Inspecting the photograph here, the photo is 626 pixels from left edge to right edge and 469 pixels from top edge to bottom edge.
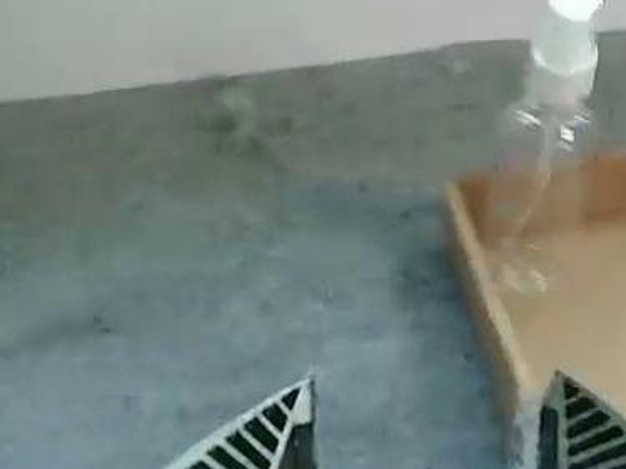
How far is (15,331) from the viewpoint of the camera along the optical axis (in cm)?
34.5

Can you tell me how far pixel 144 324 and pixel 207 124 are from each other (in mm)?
140

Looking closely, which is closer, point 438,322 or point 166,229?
point 438,322

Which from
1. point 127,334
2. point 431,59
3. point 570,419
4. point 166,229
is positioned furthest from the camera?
point 431,59

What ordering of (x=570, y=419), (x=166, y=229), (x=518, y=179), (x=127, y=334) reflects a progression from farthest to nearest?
(x=166, y=229), (x=127, y=334), (x=518, y=179), (x=570, y=419)

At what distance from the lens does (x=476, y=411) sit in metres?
0.291

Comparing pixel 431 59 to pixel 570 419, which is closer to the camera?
pixel 570 419

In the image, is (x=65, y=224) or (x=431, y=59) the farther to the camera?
(x=431, y=59)

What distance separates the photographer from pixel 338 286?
1.127 ft

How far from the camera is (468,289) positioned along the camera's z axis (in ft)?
1.055

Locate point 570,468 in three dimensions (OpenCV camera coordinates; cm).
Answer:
(3.2, 2.9, 9.1)

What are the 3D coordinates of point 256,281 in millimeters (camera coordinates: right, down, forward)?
(-26, 22, 351)

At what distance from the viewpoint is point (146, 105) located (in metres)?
0.452

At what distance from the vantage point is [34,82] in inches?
18.88

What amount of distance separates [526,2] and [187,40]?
0.216 metres

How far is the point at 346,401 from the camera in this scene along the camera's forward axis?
0.301m

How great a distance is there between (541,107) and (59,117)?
291mm

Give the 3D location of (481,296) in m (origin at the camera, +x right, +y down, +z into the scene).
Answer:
(0.066, 0.024, 0.292)

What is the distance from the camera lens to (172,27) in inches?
18.72

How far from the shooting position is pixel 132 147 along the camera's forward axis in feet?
1.403

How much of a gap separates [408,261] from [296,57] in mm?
181

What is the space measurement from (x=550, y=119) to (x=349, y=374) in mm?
128

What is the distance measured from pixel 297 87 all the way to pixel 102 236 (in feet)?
0.480
